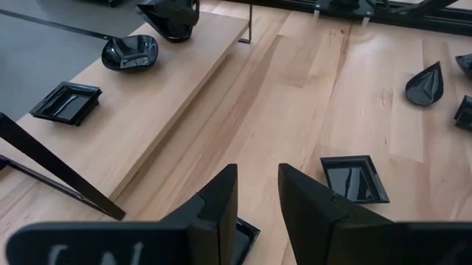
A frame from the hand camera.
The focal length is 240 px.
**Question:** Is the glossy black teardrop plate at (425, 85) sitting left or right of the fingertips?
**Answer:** right

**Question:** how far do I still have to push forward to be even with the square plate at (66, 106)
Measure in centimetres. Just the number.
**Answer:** 21.1

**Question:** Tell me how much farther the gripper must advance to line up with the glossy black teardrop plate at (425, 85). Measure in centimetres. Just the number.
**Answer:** 28.2

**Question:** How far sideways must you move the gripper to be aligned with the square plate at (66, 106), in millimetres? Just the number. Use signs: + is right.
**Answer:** -238

